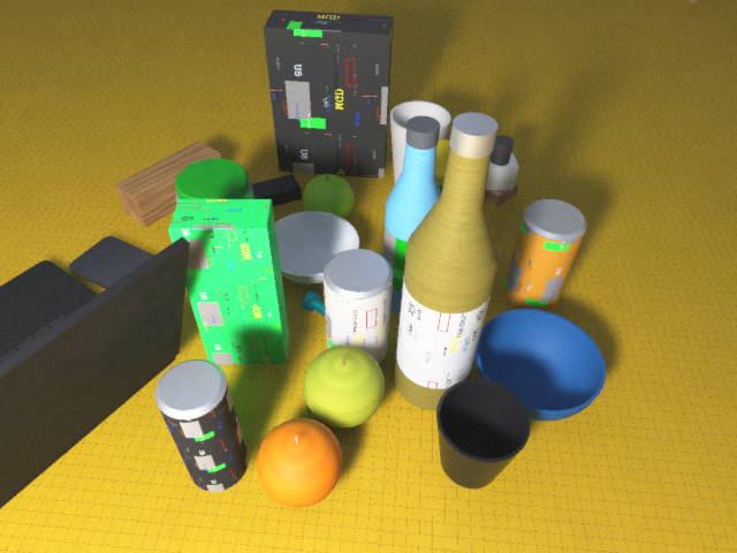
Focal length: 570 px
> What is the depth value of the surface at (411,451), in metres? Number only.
0.537
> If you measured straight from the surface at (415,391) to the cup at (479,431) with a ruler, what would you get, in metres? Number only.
0.072
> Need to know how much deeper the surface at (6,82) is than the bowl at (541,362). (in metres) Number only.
0.411
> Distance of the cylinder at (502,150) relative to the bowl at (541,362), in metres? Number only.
0.294
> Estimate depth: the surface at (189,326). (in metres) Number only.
0.637
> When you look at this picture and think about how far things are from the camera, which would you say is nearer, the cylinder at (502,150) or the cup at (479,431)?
cup
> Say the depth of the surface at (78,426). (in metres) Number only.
0.510
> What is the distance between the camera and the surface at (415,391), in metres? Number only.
0.553
